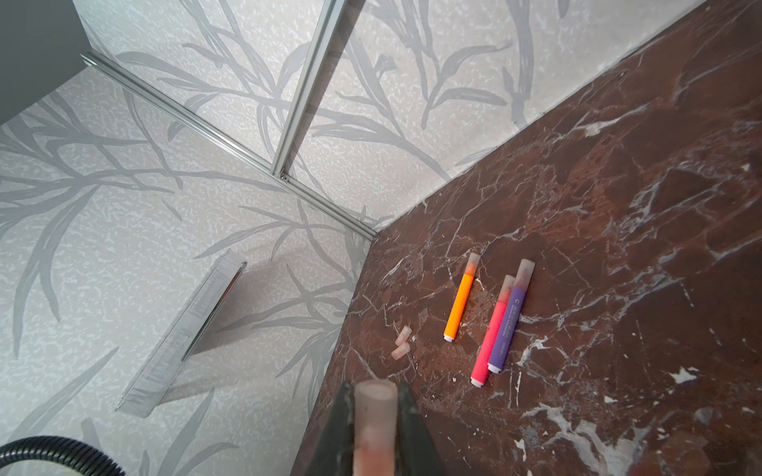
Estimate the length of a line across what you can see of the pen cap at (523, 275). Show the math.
True size ≈ 3.5 cm
Edge pixels: (519, 287), (529, 260)
Apparent size = √((529 - 519)² + (287 - 260)²) = 29 px
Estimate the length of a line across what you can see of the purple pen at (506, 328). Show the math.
True size ≈ 13.4 cm
Edge pixels: (493, 372), (529, 260)
Apparent size = √((529 - 493)² + (372 - 260)²) = 118 px
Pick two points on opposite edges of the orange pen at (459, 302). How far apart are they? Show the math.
True size ≈ 13.5 cm
Edge pixels: (447, 341), (476, 253)
Apparent size = √((476 - 447)² + (341 - 253)²) = 93 px
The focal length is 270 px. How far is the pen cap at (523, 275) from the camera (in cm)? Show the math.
Depth = focal length × true size / apparent size = 270 × 3.5 / 29 = 32.6 cm
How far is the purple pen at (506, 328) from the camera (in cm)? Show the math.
Depth = focal length × true size / apparent size = 270 × 13.4 / 118 = 30.7 cm
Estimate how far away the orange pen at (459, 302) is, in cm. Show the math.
Depth = focal length × true size / apparent size = 270 × 13.5 / 93 = 39.2 cm
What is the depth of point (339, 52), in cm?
53.6
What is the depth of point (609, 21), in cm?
37.9
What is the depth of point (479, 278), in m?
0.408
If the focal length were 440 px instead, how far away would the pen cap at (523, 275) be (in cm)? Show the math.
Depth = focal length × true size / apparent size = 440 × 3.5 / 29 = 53.1 cm
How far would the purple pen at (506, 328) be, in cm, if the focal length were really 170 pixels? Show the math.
Depth = focal length × true size / apparent size = 170 × 13.4 / 118 = 19.3 cm
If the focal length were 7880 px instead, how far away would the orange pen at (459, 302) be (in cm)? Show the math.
Depth = focal length × true size / apparent size = 7880 × 13.5 / 93 = 1143.9 cm
